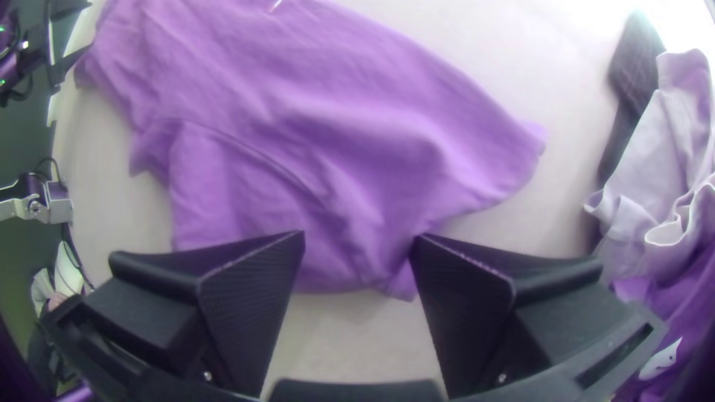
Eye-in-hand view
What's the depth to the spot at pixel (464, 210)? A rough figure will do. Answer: ~4 inches.
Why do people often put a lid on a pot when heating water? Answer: The lid keeps heat and steam in, so the water boils sooner and uses less energy.
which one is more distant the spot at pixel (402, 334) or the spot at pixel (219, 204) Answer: The spot at pixel (402, 334).
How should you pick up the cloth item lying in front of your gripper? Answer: Pinch a fold or an edge of the fabric gently between the jaws and lift slowly so it doesn't snag.
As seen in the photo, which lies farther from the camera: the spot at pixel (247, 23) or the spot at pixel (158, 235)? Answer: The spot at pixel (158, 235).
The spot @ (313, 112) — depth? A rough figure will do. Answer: ~5 inches.
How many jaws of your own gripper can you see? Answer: Two jaws
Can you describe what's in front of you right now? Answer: A rumpled purple piece of clothing is lying on a pale surface, just beyond my two black gripper jaws. More fabric in pale, dark and purple shades is bunched up on the right. On the left edge there is some metal and dark equipment with cables.
